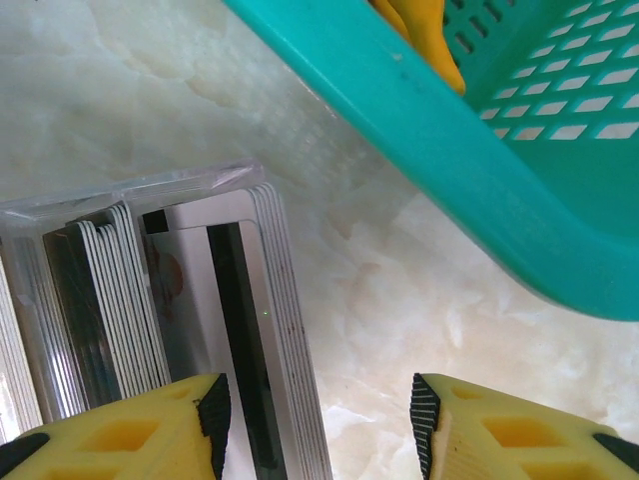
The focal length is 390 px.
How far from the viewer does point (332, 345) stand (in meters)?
0.166

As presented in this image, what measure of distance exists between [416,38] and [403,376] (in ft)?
0.432

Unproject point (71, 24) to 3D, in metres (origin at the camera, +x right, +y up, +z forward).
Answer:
(-0.091, 0.080, 0.142)

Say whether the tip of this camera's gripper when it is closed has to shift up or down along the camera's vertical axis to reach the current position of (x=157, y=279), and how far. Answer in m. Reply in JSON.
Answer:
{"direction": "up", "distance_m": 0.026}

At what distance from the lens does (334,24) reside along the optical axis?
5.2 centimetres

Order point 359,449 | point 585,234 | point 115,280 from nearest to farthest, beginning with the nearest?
1. point 585,234
2. point 115,280
3. point 359,449

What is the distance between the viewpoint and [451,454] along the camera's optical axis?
68 mm

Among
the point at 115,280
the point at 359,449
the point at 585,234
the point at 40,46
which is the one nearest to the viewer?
the point at 585,234

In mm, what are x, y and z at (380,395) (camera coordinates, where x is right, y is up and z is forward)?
(27, -66, 171)

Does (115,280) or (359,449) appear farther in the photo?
(359,449)

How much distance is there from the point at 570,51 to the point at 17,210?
0.571ft

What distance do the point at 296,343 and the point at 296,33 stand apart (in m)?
0.061

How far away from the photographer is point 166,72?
0.148 m

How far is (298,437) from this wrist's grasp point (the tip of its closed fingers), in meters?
0.011

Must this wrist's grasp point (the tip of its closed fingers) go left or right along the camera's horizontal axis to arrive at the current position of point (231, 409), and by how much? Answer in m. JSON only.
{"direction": "left", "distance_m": 0.022}

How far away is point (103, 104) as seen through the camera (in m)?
0.146

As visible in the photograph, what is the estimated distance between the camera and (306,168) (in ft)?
0.519

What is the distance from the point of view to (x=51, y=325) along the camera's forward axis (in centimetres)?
10.2

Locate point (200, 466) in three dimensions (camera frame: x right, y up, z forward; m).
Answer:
(-0.023, -0.042, 0.074)

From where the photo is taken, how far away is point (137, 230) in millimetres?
95

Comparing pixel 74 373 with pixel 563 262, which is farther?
pixel 74 373

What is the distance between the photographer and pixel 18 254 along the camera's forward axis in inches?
3.91

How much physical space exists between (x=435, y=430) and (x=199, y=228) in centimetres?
6.7

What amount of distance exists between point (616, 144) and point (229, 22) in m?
0.134

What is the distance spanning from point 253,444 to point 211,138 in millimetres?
109

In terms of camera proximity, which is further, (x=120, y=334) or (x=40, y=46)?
(x=40, y=46)

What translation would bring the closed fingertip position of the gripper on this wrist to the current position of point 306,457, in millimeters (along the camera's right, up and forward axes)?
(-4, -13, -4)
